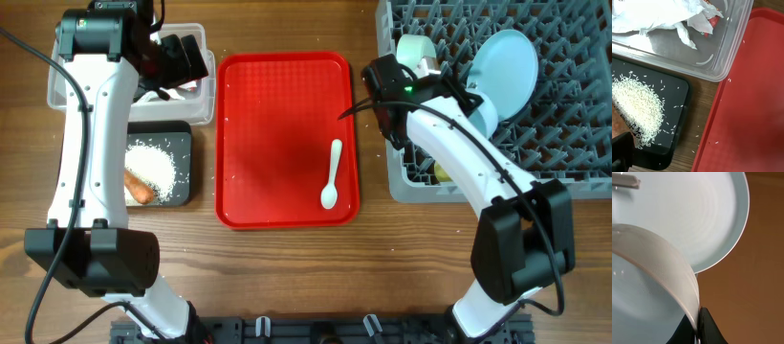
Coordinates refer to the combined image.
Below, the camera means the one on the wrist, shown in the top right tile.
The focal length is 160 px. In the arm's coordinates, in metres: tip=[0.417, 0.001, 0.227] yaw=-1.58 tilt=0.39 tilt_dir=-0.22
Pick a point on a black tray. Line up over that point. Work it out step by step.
Black tray: pixel (673, 94)
Spot straight below the gripper: (702, 91)
Error right in the image ≈ -0.058 m
Error up in the image ≈ -0.006 m
Image right, in the arm's axes = (cos(yaw), sin(yaw)) = (cos(-1.58), sin(-1.58)) = (-0.009, -1.000)
Image up, in the arm's axes = (-sin(yaw), cos(yaw)) = (1.000, -0.009)
Move = error right · image right + error up · image up = -0.058 · (-0.009, -1.000) + (-0.006) · (1.000, -0.009) = (-0.005, 0.058) m
New position = tip + move = (0.417, 0.001) + (-0.005, 0.058) = (0.412, 0.059) m
Length of the move = √((-0.005)² + 0.058²) = 0.058 m
Lined up already (within 0.02 m)? 0.058 ≥ 0.02, so no
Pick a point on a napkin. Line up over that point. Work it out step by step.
Napkin: pixel (653, 15)
Spot straight below the gripper: (702, 91)
Error right in the image ≈ -0.087 m
Error up in the image ≈ 0.139 m
Image right, in the arm's axes = (cos(yaw), sin(yaw)) = (cos(-1.58), sin(-1.58)) = (-0.009, -1.000)
Image up, in the arm's axes = (-sin(yaw), cos(yaw)) = (1.000, -0.009)
Move = error right · image right + error up · image up = -0.087 · (-0.009, -1.000) + 0.139 · (1.000, -0.009) = (0.140, 0.086) m
New position = tip + move = (0.417, 0.001) + (0.140, 0.086) = (0.557, 0.087) m
Length of the move = √(0.140² + 0.086²) = 0.164 m
Lined up already (within 0.02 m)? 0.164 ≥ 0.02, so no
